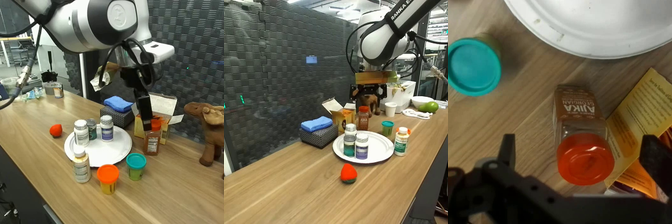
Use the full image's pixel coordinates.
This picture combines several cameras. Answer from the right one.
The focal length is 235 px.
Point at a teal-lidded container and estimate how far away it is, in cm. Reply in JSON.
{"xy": [472, 66], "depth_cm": 20.2}
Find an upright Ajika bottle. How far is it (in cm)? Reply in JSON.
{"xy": [580, 104], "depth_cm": 22.0}
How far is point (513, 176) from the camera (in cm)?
10.3
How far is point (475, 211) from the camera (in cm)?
11.4
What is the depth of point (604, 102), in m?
0.273
